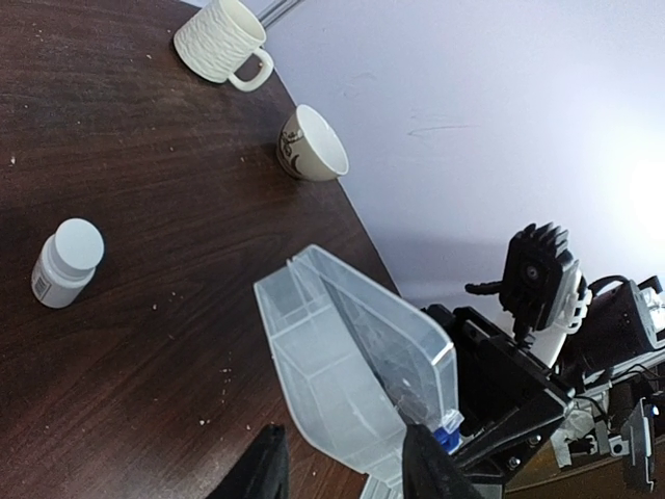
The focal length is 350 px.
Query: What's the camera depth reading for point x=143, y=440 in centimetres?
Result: 17.7
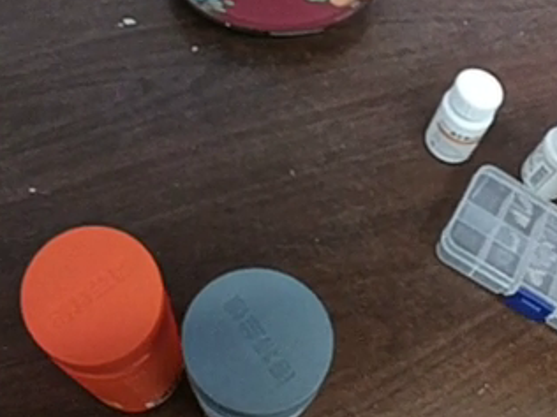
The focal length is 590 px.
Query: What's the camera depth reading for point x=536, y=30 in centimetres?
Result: 43.8
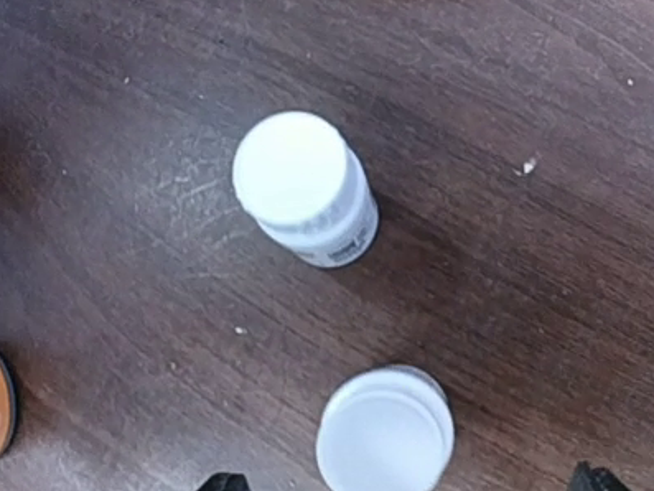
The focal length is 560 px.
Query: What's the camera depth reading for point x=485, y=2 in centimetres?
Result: 19.4
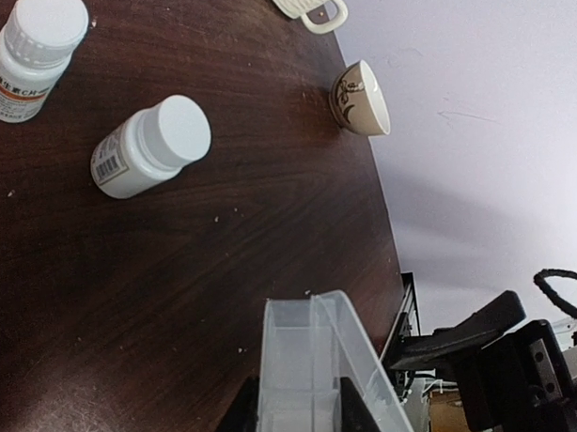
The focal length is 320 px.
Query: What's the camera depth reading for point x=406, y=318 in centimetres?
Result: 56.3
